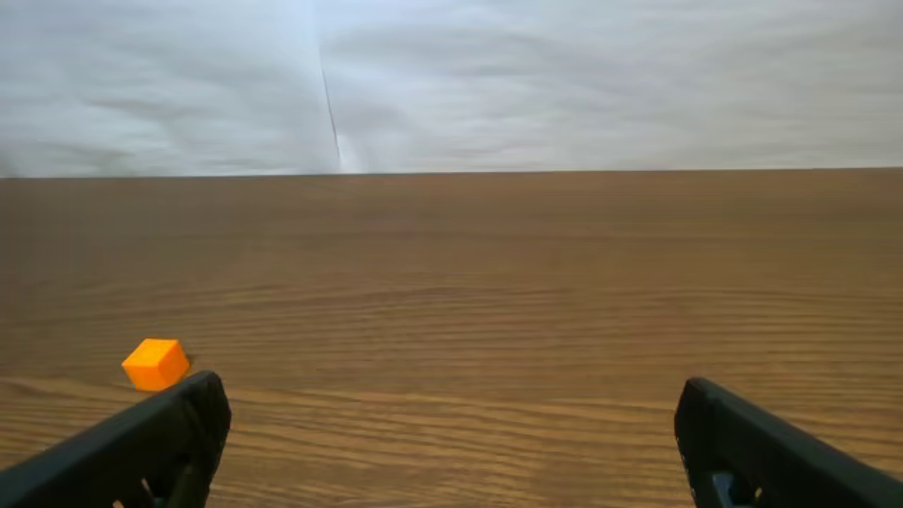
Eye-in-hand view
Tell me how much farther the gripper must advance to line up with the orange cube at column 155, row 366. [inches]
Something like 6.7 inches.
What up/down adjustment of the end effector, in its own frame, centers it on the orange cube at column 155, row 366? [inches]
Shift 5.7 inches down.
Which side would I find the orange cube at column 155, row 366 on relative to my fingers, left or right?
Should be left.
